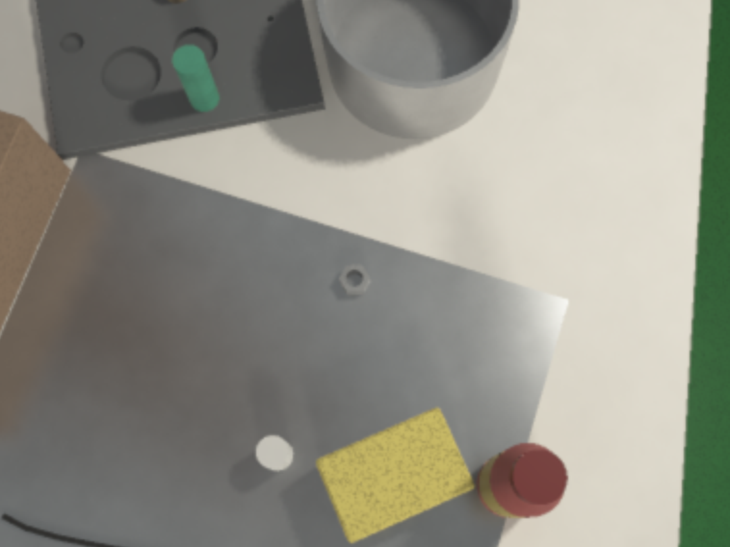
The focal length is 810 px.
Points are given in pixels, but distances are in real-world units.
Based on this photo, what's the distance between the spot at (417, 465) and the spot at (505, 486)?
7.3cm
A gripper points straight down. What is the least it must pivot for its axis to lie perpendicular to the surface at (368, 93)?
89°
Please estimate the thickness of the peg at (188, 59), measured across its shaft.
2.2cm
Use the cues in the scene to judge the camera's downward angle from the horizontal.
73°
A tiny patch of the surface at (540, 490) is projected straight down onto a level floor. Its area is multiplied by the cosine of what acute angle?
0°
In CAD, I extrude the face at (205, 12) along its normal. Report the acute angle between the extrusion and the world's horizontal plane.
90°
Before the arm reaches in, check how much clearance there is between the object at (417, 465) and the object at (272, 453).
1.9cm
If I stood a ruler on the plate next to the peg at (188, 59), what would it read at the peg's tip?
5.2cm
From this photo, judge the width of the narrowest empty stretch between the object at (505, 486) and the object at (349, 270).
14.6cm
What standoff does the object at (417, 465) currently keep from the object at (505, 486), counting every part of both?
0.6cm
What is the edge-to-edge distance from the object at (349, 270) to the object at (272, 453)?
11.3cm
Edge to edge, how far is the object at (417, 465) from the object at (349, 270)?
9.9cm
